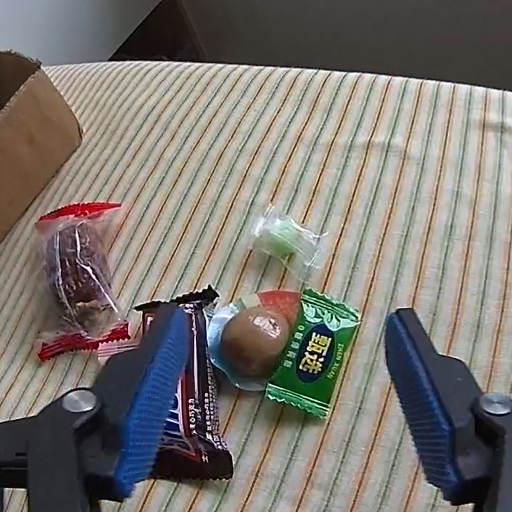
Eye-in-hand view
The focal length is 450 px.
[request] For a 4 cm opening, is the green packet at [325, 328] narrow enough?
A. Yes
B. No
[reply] A
